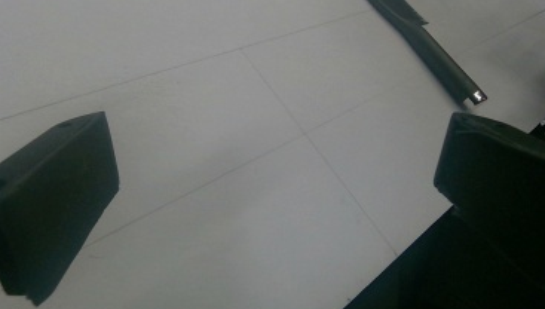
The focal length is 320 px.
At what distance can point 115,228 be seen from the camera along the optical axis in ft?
0.567

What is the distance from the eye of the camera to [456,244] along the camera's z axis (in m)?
0.244

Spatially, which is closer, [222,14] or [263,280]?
[263,280]

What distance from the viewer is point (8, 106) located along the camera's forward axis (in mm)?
184

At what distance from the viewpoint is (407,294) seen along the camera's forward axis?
213 mm

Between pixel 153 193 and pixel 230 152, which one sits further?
pixel 230 152

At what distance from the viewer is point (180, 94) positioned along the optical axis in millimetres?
229

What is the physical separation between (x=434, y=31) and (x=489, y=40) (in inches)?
3.36

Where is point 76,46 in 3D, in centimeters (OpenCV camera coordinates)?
(-13.9, -7.6, 21.9)

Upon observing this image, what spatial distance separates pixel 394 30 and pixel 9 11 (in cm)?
34.7

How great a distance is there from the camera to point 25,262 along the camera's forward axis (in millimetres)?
53

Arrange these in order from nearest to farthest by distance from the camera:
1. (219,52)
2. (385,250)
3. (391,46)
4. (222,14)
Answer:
1. (385,250)
2. (219,52)
3. (222,14)
4. (391,46)

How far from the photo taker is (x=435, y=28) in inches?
15.00

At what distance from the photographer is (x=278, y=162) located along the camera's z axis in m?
0.228

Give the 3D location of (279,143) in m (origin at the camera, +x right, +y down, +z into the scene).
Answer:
(0.005, -0.008, 0.236)

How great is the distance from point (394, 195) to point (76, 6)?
0.920ft

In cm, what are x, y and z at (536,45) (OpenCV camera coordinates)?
(34.7, -14.4, 44.0)

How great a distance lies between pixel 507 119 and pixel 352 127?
7.49 inches

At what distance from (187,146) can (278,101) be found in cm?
8.3

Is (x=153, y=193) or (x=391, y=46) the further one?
(x=391, y=46)

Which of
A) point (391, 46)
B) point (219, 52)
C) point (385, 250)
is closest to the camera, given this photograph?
point (385, 250)

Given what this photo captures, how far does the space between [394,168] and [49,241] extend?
244mm

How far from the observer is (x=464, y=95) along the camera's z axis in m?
0.314
